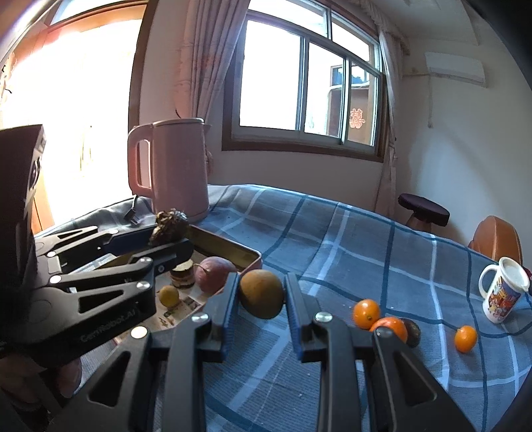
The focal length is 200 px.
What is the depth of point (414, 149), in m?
1.80
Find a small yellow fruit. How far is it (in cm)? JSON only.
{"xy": [168, 295], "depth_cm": 21.2}
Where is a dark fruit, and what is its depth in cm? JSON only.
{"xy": [411, 330], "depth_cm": 16.1}
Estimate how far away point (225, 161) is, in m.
1.18
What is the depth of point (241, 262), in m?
0.28
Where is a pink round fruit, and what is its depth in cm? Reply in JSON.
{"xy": [214, 270], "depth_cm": 22.3}
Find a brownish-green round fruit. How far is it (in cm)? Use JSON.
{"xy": [261, 292], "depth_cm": 10.3}
